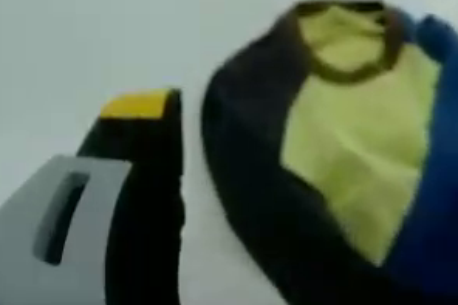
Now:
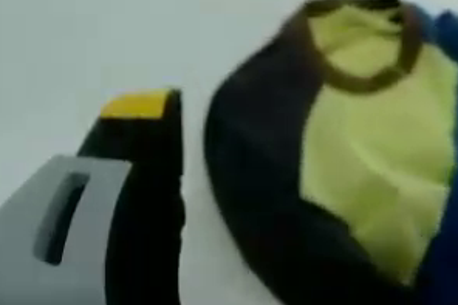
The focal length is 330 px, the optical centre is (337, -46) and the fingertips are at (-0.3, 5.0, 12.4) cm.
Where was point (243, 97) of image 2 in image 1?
[237, 82]
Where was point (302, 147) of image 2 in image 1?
[286, 126]
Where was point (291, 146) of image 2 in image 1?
[277, 126]
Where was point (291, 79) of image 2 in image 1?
[281, 70]
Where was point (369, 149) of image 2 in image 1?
[349, 134]
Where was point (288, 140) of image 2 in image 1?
[275, 121]
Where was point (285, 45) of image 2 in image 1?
[277, 39]
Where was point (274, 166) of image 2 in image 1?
[261, 144]
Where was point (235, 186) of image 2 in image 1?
[227, 160]
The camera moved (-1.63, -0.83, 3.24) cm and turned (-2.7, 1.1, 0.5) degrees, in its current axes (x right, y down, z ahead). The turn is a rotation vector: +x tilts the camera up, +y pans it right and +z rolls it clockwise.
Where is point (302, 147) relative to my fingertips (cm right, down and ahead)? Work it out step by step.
Match in image 1: (286, 126)
Lens distortion: too large to triangulate
Depth ≈ 17.6 cm
Right of the camera ≈ -2.1 cm
Down from the camera ≈ 11.8 cm
Offset = (right, down, depth) - fingertips = (-2.1, 11.8, 17.6) - (-0.3, 5.0, 12.4) = (-1.8, 6.8, 5.2) cm
If I closed now, would that point be between the fingertips? no
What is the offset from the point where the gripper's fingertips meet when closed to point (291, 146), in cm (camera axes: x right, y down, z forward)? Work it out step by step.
Match in image 1: (277, 126)
Lens distortion: too large to triangulate
Depth ≈ 17.4 cm
Right of the camera ≈ -2.7 cm
Down from the camera ≈ 11.6 cm
Offset = (right, down, depth) - fingertips = (-2.7, 11.6, 17.4) - (-0.3, 5.0, 12.4) = (-2.4, 6.6, 5.0) cm
If I closed now, would that point be between the fingertips? no
